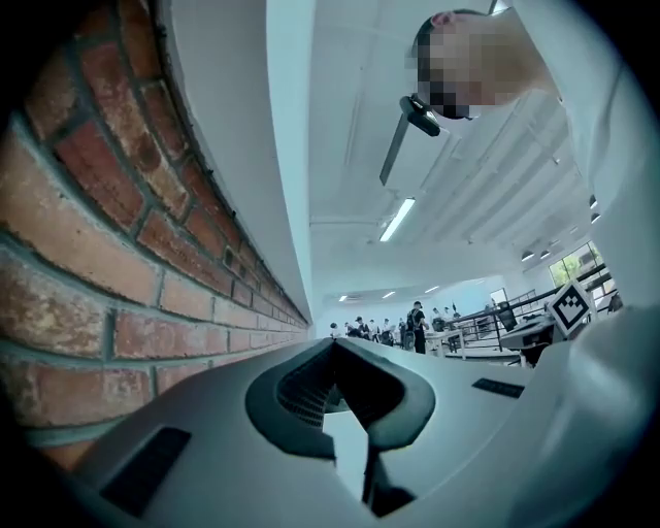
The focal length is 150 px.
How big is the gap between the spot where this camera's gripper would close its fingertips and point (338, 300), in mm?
4520

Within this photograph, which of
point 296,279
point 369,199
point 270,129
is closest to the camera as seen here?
point 270,129

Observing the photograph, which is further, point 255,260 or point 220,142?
point 255,260

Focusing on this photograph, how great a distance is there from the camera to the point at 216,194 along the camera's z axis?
0.24m

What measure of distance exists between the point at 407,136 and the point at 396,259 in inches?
118.80

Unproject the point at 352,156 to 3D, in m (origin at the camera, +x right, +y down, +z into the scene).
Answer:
(0.271, -1.337, 1.723)

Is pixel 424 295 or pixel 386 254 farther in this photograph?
pixel 424 295

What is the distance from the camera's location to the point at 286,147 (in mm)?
217

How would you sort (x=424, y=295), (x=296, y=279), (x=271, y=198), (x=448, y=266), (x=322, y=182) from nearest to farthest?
(x=271, y=198)
(x=296, y=279)
(x=322, y=182)
(x=448, y=266)
(x=424, y=295)

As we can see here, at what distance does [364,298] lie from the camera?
4531 mm

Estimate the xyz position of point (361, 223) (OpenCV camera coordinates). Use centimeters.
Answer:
(48.0, -61.9, 236.0)

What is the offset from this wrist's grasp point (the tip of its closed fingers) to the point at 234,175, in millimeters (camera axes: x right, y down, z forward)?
(-151, -184, 85)

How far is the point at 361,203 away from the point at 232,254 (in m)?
2.52

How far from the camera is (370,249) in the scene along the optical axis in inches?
150.19

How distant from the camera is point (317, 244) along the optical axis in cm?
332.7

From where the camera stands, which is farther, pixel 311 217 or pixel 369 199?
pixel 369 199

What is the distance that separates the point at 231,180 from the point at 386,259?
389.0 centimetres

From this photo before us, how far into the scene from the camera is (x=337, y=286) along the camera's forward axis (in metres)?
3.44

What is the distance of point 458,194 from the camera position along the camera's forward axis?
96.98 inches

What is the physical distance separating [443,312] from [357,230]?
385.2 centimetres

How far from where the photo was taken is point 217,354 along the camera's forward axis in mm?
223

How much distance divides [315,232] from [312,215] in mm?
749

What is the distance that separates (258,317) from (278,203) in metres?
0.38

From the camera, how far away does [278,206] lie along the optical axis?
26.2 cm

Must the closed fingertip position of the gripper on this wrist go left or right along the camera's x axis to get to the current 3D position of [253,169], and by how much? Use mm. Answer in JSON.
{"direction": "left", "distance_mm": 119}

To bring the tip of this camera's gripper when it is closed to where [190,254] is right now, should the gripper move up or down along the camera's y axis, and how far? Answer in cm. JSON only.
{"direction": "up", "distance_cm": 6.7}

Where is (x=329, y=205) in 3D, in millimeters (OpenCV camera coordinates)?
(-16, -932, 2450)
